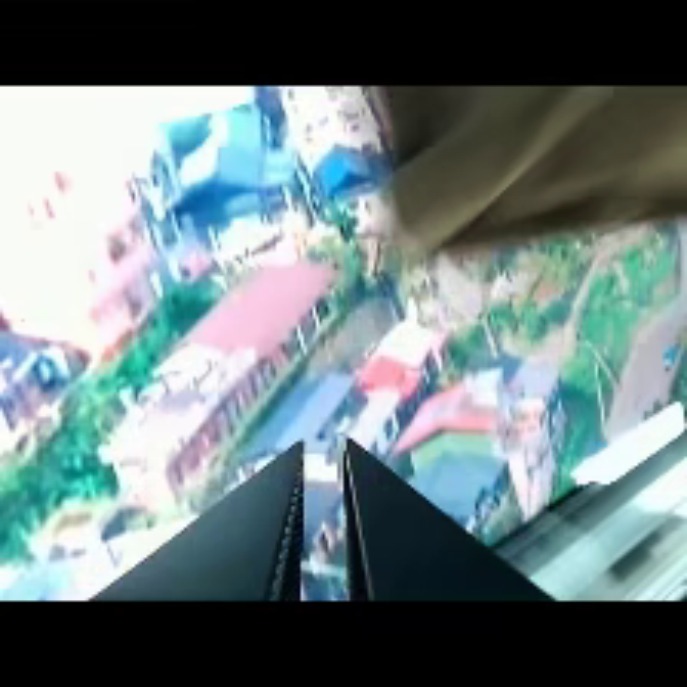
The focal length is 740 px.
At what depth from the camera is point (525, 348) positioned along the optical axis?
0.554 meters

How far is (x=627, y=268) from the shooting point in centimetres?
61.1

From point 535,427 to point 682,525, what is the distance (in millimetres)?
241

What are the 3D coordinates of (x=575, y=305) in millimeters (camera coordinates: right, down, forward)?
(200, -40, 579)

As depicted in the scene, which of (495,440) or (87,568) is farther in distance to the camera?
(495,440)

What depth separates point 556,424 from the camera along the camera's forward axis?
590 millimetres

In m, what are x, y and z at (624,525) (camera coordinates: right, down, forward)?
(0.267, 0.150, 0.648)

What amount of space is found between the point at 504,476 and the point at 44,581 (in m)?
0.340

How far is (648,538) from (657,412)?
0.379ft

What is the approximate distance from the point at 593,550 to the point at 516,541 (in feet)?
0.242

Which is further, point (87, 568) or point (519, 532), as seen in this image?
point (519, 532)

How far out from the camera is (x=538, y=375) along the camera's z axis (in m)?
0.567

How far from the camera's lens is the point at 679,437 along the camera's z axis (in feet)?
2.304

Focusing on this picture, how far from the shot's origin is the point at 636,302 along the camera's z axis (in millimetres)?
626

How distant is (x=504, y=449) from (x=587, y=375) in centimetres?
10.6

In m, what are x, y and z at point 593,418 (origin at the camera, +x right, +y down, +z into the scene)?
(0.229, 0.053, 0.618)

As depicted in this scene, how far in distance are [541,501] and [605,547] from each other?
89mm

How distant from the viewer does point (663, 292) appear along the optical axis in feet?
2.125

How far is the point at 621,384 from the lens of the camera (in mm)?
632

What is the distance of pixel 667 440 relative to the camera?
0.691 meters
